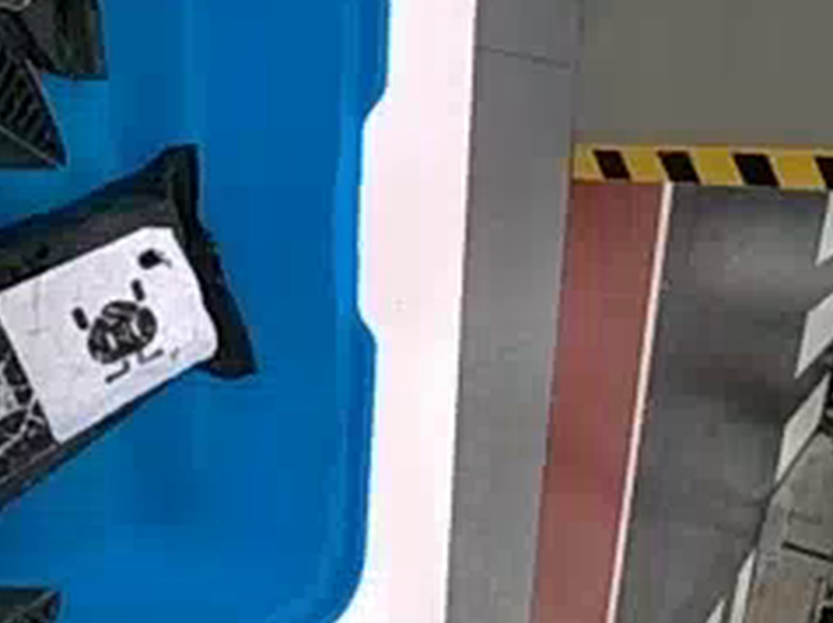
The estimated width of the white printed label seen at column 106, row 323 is 64 mm.
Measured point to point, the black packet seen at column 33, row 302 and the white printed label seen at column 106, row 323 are 25 mm apart.
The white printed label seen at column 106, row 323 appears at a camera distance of 244 mm.
